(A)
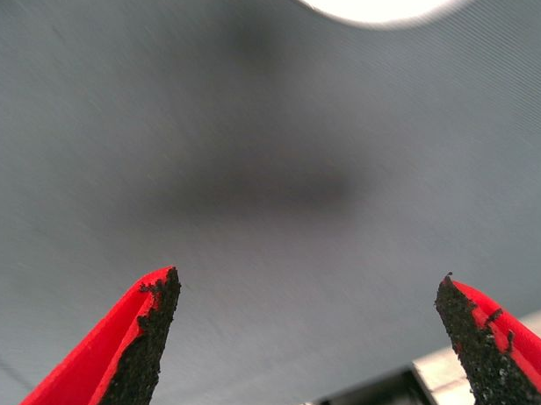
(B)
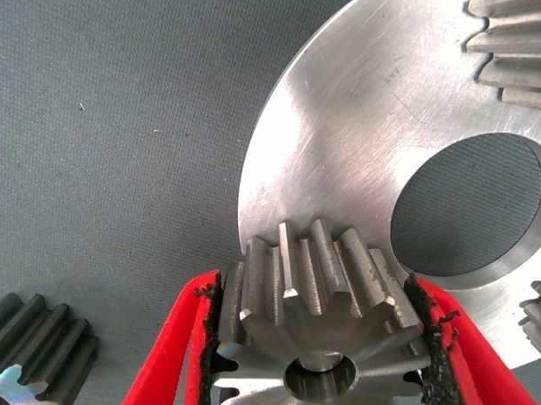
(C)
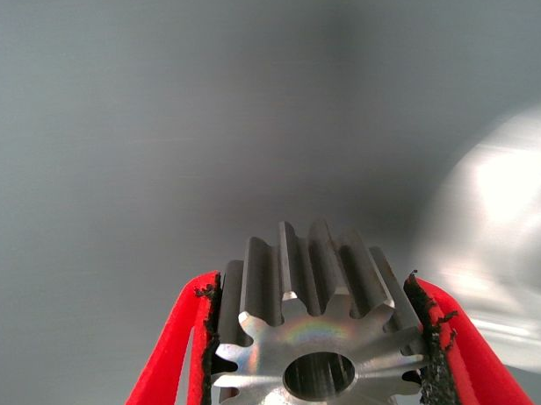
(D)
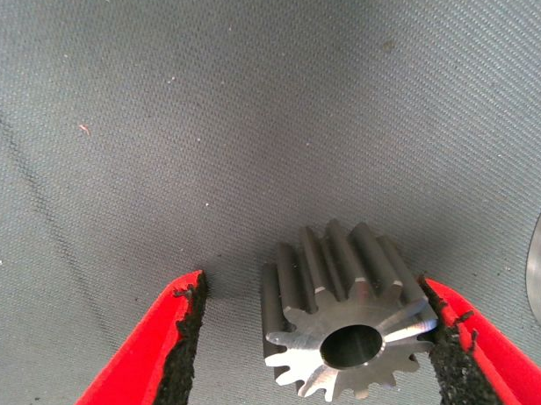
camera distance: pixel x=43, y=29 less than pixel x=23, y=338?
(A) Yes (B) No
(A) Yes

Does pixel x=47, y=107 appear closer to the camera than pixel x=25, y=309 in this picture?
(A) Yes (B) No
(A) Yes

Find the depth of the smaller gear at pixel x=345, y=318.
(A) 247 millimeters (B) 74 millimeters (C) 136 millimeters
(B) 74 millimeters

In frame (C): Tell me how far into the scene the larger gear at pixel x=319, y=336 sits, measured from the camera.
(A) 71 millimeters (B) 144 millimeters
(A) 71 millimeters

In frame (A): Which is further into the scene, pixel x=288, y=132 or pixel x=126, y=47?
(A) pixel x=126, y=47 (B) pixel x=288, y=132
(B) pixel x=288, y=132

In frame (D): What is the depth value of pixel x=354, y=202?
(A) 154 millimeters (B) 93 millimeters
(B) 93 millimeters

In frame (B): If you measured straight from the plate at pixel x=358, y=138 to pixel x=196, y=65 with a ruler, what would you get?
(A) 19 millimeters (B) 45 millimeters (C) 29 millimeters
(B) 45 millimeters

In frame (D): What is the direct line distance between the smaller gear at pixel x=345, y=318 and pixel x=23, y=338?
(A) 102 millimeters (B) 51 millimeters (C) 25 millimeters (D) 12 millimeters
(A) 102 millimeters

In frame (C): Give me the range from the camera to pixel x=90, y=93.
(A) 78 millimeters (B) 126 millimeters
(B) 126 millimeters

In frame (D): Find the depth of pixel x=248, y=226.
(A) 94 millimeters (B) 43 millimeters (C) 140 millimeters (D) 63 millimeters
(A) 94 millimeters

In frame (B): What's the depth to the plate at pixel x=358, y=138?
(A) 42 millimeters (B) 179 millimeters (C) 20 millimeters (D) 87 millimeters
(D) 87 millimeters

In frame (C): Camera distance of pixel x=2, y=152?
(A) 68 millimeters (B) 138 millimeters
(B) 138 millimeters

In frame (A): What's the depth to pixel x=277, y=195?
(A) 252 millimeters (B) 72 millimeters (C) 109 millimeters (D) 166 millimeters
(D) 166 millimeters

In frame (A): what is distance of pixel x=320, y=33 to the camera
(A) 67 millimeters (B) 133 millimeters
(B) 133 millimeters

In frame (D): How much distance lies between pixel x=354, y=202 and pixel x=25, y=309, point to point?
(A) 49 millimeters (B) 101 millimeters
(B) 101 millimeters

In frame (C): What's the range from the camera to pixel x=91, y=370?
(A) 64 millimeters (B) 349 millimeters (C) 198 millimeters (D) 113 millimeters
(C) 198 millimeters

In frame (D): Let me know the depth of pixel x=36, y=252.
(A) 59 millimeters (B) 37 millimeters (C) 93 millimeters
(C) 93 millimeters

